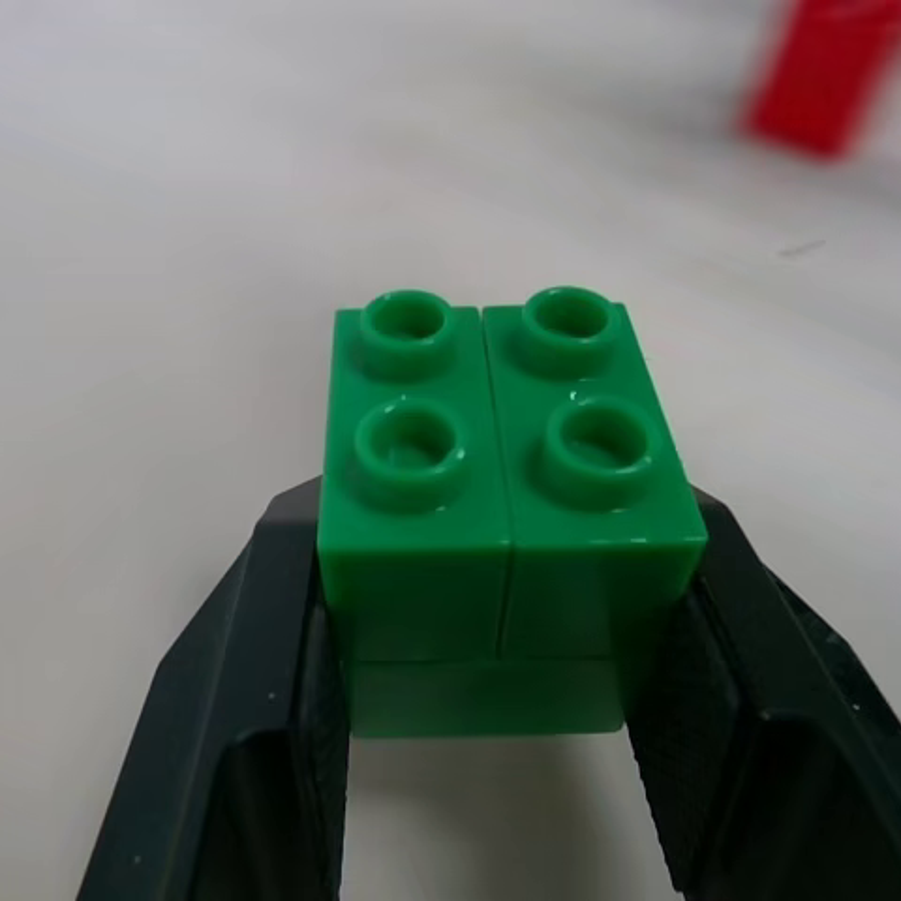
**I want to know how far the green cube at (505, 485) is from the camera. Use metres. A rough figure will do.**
Depth: 0.07m.

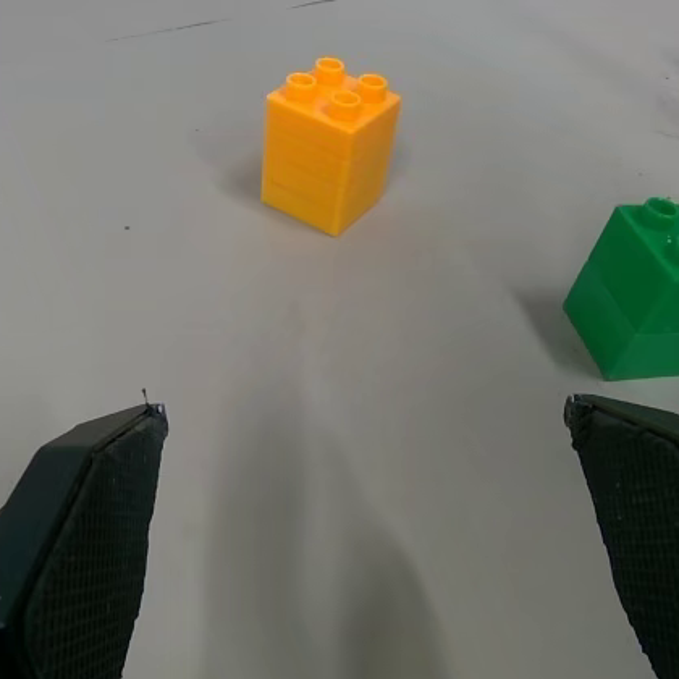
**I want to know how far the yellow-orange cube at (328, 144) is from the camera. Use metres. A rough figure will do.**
Depth: 0.19m.

